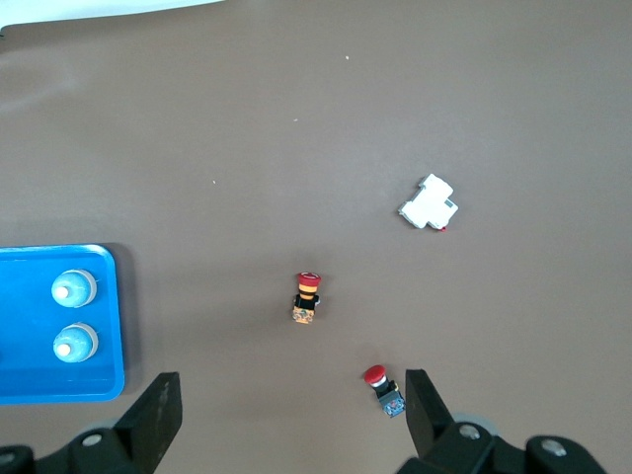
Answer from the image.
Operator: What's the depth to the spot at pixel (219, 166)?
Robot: ~62.5 centimeters
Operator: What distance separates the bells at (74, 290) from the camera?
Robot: ~61.0 centimeters
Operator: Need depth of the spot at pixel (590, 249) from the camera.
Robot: ~61.0 centimeters
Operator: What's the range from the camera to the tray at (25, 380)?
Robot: ~65.9 centimeters
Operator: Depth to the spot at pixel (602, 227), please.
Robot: ~60.7 centimeters
